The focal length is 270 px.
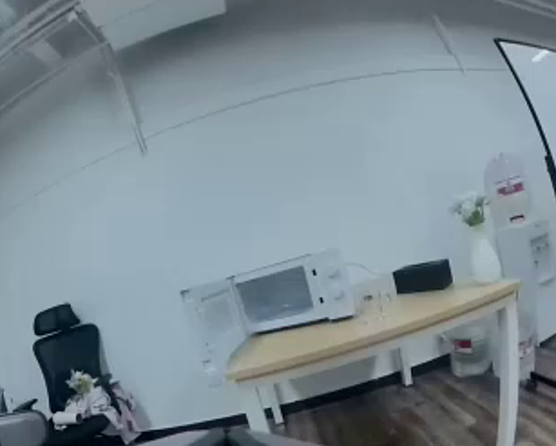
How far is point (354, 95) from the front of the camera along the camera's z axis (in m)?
2.049

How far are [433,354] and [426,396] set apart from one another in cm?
40.3

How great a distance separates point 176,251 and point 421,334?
1489 millimetres

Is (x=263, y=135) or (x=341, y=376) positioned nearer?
(x=341, y=376)

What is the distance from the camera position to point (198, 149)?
74.23 inches

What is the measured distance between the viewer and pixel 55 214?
1.727 m

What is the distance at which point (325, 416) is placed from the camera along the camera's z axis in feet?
4.788

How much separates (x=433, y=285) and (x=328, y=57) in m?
1.883

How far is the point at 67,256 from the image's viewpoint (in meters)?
1.666

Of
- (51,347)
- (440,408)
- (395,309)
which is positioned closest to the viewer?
(395,309)

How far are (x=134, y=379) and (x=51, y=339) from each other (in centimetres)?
70.6

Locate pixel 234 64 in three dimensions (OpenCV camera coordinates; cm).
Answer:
(-29.2, -123.1, 205.3)

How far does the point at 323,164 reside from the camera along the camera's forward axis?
1914mm

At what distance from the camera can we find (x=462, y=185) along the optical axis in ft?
6.470

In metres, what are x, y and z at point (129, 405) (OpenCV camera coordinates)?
(-0.982, 1.191, 1.371)

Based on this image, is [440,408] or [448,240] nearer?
[440,408]

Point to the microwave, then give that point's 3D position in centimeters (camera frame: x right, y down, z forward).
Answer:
[281, 292], at (1.8, 26.4, 102.7)

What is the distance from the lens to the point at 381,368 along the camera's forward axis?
5.557 ft
